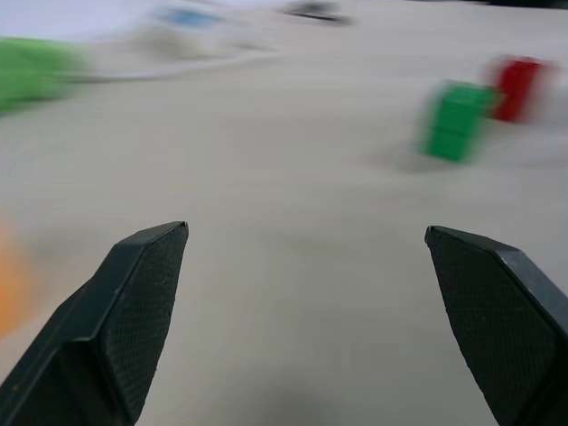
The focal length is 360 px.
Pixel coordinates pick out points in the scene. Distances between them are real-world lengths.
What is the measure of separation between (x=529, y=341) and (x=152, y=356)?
7.3cm

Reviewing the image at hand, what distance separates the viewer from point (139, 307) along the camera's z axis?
0.068 metres

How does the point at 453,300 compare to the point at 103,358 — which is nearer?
the point at 103,358

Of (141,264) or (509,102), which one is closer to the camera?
(141,264)

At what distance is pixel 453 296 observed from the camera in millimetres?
88

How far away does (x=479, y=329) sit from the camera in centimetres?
7.6

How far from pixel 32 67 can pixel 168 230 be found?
0.357m

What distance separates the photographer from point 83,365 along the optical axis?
0.057 meters

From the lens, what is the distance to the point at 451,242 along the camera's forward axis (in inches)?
3.52

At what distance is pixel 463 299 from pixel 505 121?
260mm

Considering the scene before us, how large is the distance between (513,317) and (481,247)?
0.016 meters

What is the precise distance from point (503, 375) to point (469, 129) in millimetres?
197

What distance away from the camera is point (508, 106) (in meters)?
0.286

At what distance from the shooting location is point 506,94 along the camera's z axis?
0.286 meters

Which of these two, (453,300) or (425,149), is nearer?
(453,300)

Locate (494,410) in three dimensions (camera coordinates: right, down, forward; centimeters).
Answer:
(4.2, 3.9, 7.0)

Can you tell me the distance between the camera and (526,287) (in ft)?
0.214

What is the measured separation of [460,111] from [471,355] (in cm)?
19.0

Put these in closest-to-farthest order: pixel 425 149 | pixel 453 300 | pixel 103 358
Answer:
pixel 103 358, pixel 453 300, pixel 425 149

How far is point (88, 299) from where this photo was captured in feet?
0.202

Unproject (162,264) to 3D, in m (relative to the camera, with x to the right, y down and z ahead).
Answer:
(-0.028, 0.012, 0.081)

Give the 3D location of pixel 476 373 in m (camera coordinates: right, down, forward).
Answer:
(0.041, 0.035, 0.076)

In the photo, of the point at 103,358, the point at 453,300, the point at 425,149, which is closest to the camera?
the point at 103,358
